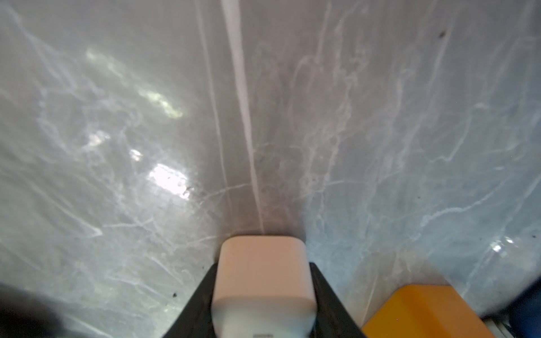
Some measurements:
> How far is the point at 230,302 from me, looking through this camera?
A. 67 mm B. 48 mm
A
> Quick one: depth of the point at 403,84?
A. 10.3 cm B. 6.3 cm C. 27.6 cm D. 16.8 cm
B
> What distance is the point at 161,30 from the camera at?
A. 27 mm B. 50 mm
B
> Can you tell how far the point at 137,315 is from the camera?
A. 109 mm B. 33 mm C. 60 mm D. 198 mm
A
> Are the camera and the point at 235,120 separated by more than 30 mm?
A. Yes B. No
A
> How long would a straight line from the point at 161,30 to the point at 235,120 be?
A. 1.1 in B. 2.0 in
A
